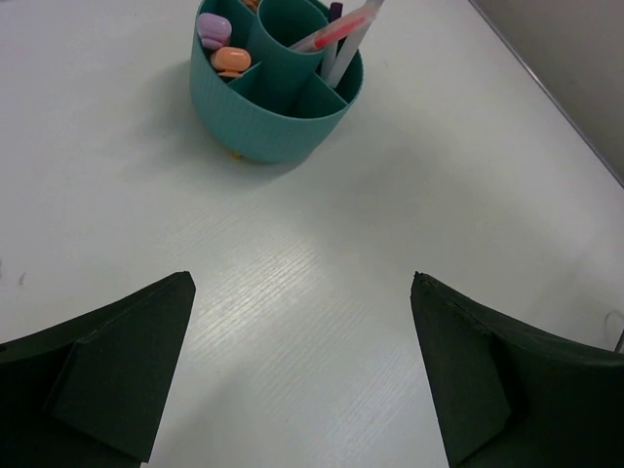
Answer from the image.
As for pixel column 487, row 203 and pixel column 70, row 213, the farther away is pixel column 487, row 203.
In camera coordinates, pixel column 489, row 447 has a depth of 8 centimetres.
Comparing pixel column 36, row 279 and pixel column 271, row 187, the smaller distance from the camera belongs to pixel column 36, row 279.
